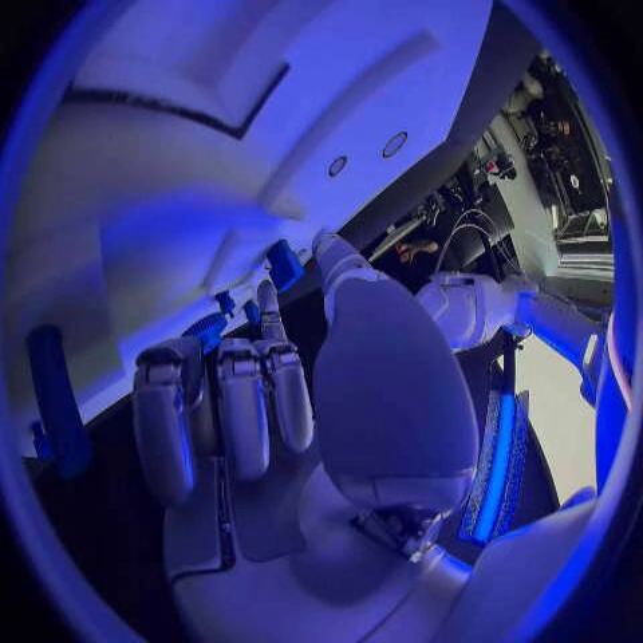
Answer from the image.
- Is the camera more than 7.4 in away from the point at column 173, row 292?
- no
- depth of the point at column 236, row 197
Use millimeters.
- I'd say 74 mm.
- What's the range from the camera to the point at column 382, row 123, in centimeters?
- 7.1 cm from the camera.
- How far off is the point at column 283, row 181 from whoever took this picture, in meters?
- The point at column 283, row 181 sits about 0.079 m away.
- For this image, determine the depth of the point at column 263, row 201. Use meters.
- About 0.086 m from the camera.
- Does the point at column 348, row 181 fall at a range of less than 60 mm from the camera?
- no
